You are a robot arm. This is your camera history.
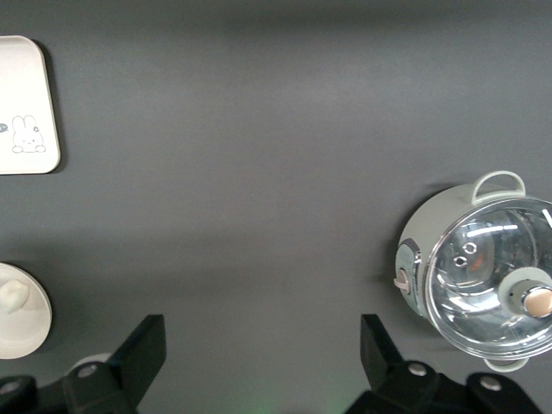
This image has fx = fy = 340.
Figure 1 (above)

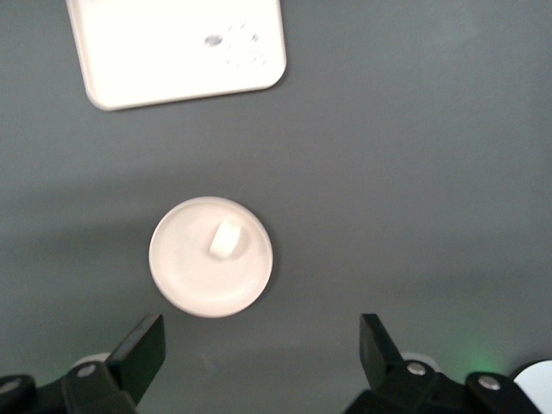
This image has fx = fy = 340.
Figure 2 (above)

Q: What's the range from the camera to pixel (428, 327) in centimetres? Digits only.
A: 57.8
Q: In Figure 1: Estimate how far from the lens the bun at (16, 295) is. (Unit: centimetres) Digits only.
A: 59.7
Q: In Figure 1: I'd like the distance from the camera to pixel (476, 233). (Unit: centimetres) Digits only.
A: 51.3
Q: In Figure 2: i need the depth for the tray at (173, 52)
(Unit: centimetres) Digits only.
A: 50.4
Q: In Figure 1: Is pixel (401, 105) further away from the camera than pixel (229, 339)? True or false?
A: false
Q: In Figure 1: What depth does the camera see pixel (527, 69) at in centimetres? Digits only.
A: 52.0
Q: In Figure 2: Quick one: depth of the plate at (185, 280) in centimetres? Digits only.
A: 55.8
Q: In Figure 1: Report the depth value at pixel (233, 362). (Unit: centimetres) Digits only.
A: 64.9
